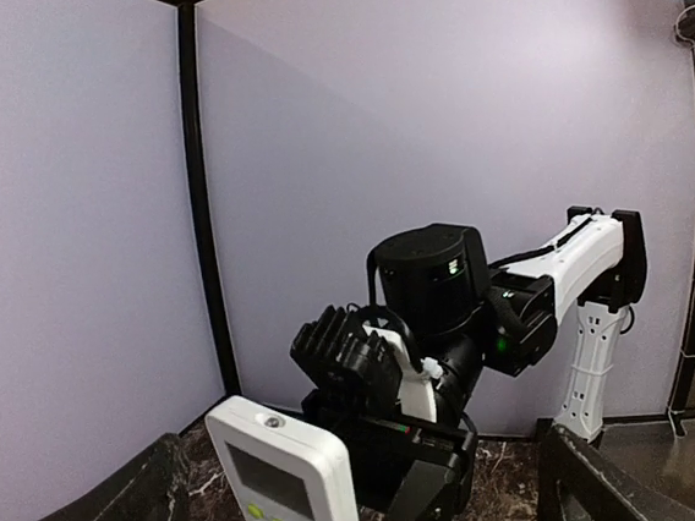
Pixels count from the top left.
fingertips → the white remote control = 0.043 m
